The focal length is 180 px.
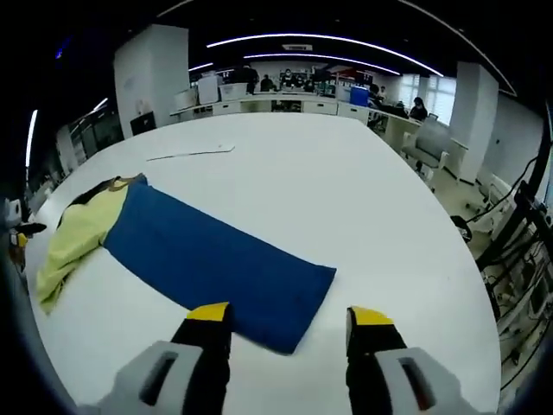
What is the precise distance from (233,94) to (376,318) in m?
2.479

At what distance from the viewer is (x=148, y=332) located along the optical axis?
0.109 m

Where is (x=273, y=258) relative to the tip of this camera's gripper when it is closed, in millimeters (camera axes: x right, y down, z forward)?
(-23, -20, 45)

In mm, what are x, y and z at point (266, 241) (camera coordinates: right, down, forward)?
(-20, 21, 189)

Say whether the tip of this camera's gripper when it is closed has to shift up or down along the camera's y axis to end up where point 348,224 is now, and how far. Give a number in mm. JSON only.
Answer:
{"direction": "up", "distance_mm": 52}

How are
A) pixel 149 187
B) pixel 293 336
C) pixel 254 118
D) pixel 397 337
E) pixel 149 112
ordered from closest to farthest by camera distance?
pixel 397 337
pixel 293 336
pixel 149 187
pixel 254 118
pixel 149 112

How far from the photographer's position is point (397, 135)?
231.8cm

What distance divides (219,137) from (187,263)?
451mm

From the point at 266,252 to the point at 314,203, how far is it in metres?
0.098

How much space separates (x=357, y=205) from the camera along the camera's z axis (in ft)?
0.767

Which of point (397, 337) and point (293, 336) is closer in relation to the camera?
point (397, 337)

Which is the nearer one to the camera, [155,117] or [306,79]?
[155,117]

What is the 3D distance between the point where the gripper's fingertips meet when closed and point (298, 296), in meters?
0.019

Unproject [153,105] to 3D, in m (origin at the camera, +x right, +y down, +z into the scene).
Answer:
(-1.882, -1.653, 1.689)

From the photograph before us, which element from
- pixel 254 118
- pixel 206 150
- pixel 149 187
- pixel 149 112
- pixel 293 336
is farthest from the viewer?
pixel 149 112

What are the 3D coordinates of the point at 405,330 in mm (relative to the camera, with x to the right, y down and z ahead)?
(106, 96, 114)

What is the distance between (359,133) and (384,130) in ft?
9.584

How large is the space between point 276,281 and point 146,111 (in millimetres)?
3002

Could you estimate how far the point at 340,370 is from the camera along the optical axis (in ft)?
0.325

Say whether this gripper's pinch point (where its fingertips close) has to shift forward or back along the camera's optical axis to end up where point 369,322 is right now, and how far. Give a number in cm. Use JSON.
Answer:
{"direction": "back", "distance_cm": 5.0}

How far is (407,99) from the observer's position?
11.130ft

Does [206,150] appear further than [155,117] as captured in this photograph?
No

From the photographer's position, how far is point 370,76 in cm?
330.7

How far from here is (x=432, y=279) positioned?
5.70 inches

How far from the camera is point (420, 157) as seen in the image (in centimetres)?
168.7

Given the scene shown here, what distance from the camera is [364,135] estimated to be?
0.528 metres

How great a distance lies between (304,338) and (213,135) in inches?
23.06
